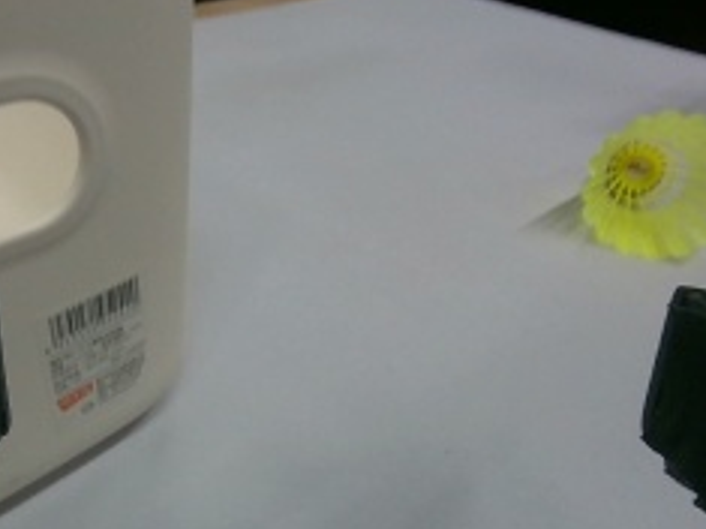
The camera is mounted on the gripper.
Any idea how far the shuttlecock at x=668, y=184 is from the point at x=232, y=139?
Somewhere around 21.0 centimeters.

Estimate the distance between the camera and the point at x=97, y=458.
The camera is 18.0 centimeters from the point at x=97, y=458.

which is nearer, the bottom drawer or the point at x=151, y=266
I don't see any bottom drawer in this image.

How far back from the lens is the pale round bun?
There isn't a pale round bun in this view.

